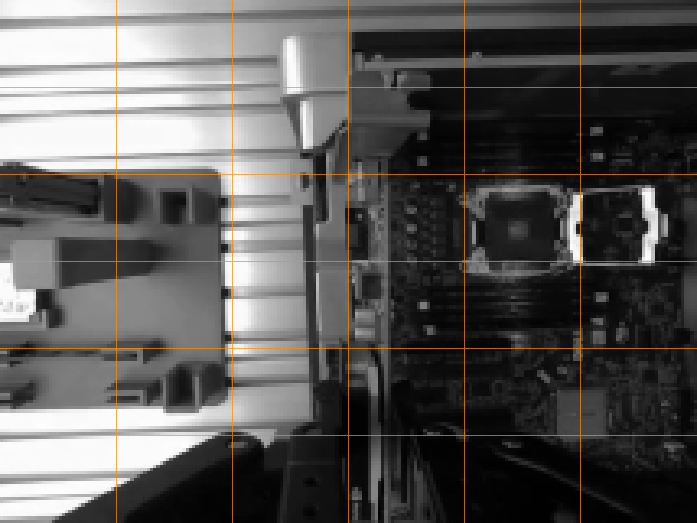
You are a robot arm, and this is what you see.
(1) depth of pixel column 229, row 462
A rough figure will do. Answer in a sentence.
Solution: The image puts pixel column 229, row 462 at a depth of 95 mm.
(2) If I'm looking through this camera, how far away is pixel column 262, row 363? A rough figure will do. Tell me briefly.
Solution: The depth of pixel column 262, row 363 is 400 mm.
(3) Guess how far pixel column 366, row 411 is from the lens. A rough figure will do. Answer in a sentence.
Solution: Pixel column 366, row 411 lies at roughly 144 mm from the camera.
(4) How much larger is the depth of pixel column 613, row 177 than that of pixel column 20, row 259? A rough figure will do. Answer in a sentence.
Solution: The extra depth of pixel column 613, row 177 over pixel column 20, row 259 is 132 mm.
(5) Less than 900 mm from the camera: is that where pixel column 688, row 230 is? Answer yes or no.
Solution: yes
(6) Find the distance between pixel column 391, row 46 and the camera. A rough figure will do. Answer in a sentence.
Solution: The camera is separated from pixel column 391, row 46 by 226 mm.
